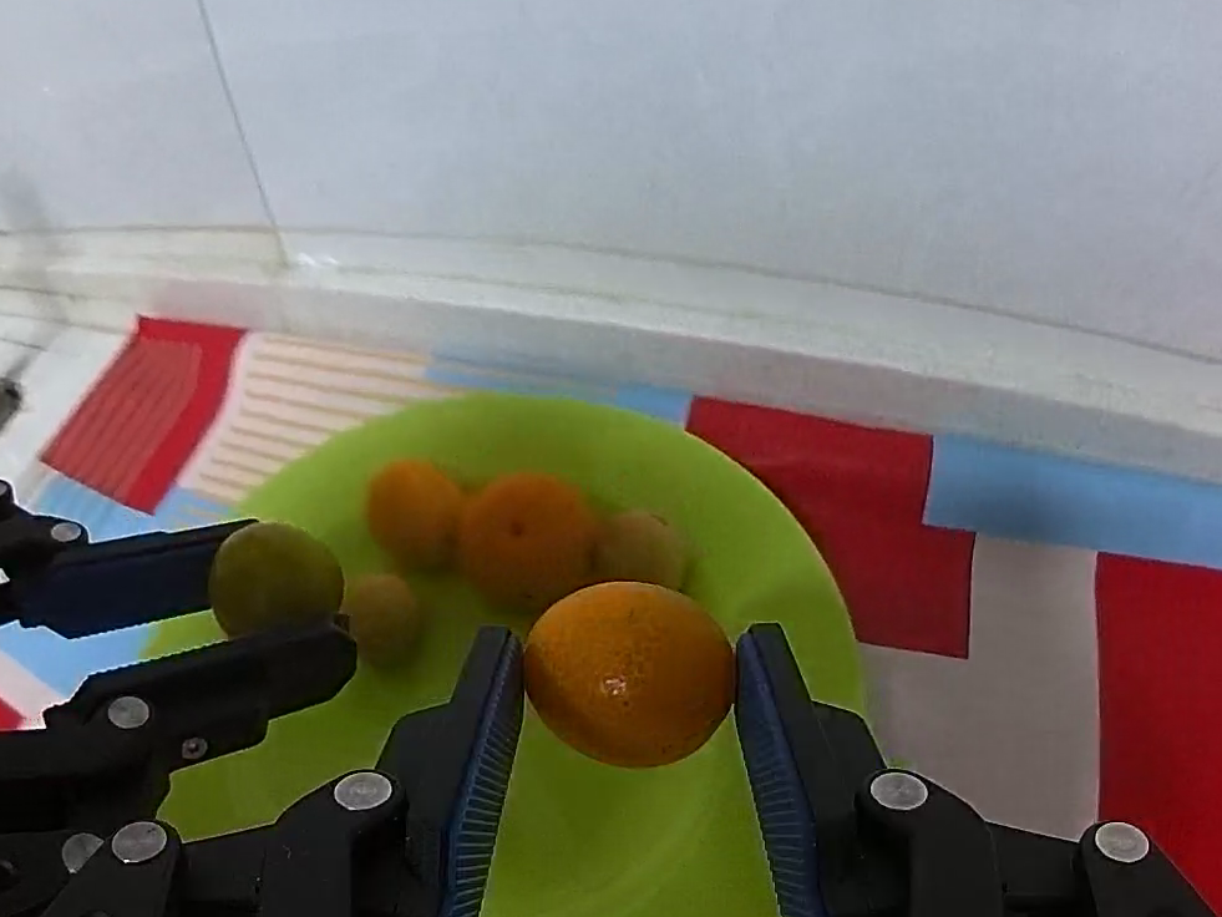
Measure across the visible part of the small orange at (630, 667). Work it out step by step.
True size ≈ 2.8 cm
Endpoints: (630, 583), (630, 766)
Size in pixels = 766 - 583 = 183 px
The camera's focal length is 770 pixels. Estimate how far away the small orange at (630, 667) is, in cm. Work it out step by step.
Distance = focal length × true size / size in pixels = 770 × 2.8 / 183 = 11.8 cm
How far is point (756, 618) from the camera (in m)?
0.21
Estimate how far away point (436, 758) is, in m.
0.08
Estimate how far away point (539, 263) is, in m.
0.27
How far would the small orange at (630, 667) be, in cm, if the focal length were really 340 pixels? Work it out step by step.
Distance = focal length × true size / size in pixels = 340 × 2.8 / 183 = 5.2 cm
